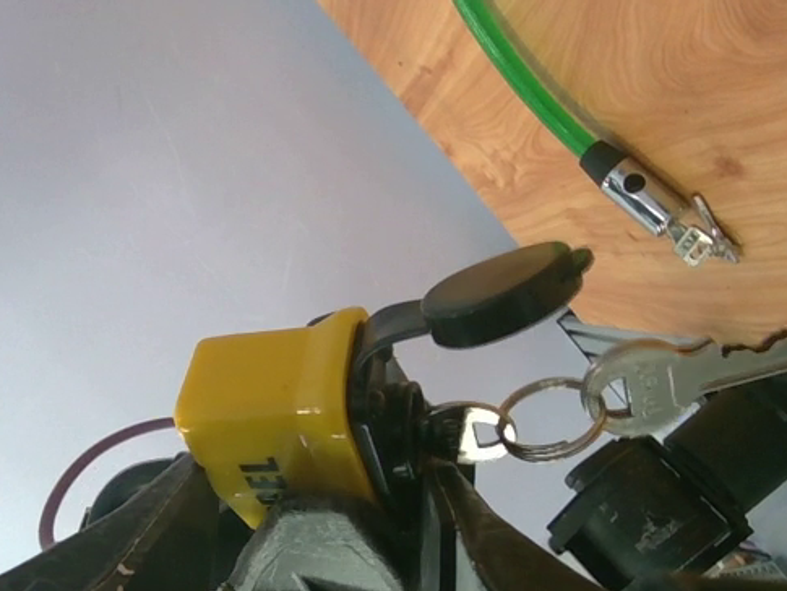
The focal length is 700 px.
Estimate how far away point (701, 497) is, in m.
0.391
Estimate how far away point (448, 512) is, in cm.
10.5
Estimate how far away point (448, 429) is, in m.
0.142
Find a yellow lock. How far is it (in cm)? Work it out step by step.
Location: (262, 414)
Endpoints: (263, 333), (297, 490)
Apparent size = sqrt((297 - 263)**2 + (490 - 333)**2) = 161 px
Actual size ~ 3.0 cm
Distance = focal length * actual size / apparent size = 700 * 3.0 / 161 = 13.0 cm
